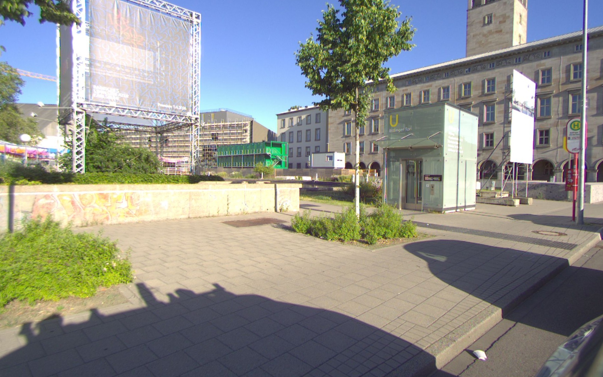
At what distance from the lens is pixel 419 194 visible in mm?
16185

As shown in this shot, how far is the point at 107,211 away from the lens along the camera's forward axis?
8.06m

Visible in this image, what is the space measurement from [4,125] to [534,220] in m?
71.9

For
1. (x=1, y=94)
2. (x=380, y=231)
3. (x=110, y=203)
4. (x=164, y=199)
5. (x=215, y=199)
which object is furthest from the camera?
(x=1, y=94)

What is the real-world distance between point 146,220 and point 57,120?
1201cm

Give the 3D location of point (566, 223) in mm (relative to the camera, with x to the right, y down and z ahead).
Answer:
(8137, 1036, 10561)

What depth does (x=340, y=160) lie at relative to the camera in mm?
63560

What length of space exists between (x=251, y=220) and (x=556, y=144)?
53.1 meters

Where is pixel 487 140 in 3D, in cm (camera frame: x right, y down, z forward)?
(2941, -730, 5378)

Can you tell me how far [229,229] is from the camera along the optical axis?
7852 millimetres

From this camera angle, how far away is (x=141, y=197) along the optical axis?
8.56 metres

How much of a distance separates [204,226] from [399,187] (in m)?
9.52

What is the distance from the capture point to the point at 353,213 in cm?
767

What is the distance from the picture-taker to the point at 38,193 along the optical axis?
23.4 feet

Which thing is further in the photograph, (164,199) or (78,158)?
(78,158)

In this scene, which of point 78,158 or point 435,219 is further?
point 78,158

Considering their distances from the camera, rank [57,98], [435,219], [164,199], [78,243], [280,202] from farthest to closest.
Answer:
[57,98]
[280,202]
[435,219]
[164,199]
[78,243]

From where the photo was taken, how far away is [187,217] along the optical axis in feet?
30.7

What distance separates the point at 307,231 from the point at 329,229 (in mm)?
756

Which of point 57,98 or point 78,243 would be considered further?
point 57,98

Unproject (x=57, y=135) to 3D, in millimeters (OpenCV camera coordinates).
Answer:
(-12124, -2544, 16642)

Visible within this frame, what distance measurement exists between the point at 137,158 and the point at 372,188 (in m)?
12.4

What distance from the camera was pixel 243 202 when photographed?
10608 mm
